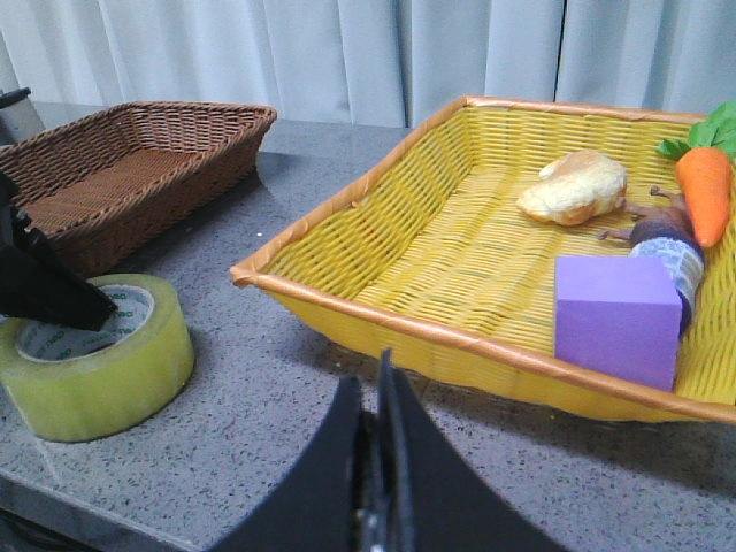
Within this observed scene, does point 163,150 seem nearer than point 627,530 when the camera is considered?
No

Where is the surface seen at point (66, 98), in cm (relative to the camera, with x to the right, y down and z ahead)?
(-54.4, -29.9, 104.1)

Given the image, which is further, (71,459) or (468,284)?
(468,284)

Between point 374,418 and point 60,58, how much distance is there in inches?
43.95

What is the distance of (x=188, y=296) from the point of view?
461 millimetres

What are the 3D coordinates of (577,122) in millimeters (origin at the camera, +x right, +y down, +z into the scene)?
(214, -140, 571)

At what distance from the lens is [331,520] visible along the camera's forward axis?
0.067 m

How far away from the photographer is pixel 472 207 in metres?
0.542

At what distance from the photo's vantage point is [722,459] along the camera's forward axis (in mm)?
298

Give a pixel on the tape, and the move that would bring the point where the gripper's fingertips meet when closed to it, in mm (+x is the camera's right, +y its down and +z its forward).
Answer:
(105, 368), offset (-151, 28, 208)

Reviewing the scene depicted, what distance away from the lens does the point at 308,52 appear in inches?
31.50

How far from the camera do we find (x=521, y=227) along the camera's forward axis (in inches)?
20.01

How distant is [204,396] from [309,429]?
77 millimetres

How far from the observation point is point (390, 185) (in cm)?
50.5

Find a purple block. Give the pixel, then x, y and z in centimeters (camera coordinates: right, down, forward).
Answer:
[615, 316], at (12.9, 2.8, 29.3)

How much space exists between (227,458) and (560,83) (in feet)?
1.936

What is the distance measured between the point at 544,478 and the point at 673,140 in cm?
37.6

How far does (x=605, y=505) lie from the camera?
27.9 centimetres

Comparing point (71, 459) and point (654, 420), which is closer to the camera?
point (654, 420)
